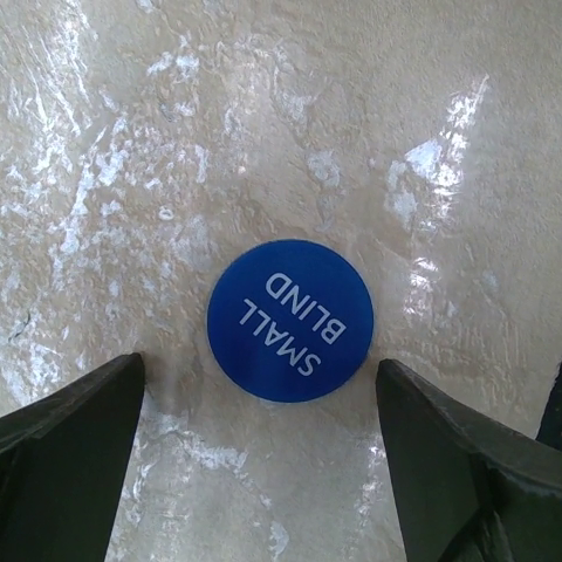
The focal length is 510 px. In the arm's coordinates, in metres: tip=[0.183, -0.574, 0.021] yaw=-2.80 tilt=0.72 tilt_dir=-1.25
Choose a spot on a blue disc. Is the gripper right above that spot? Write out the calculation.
Blue disc: pixel (290, 316)
Where the gripper would land: (260, 365)
Gap right in the image ≈ 0.009 m
Gap up in the image ≈ 0.015 m
Image right, in the arm's axes = (cos(yaw), sin(yaw)) = (cos(-2.80), sin(-2.80)) = (-0.942, -0.335)
Image up, in the arm's axes = (-sin(yaw), cos(yaw)) = (0.335, -0.942)
Move = gap right × image right + gap up × image up = 0.009 × (-0.942, -0.335) + 0.015 × (0.335, -0.942) = (-0.003, -0.017) m
Target = tip + move = (0.183, -0.574) + (-0.003, -0.017) = (0.180, -0.591) m
Length of the move = √((-0.003)² + (-0.017)²) = 0.017 m
Lined up (within 0.02 m)? 0.017 < 0.02, so yes
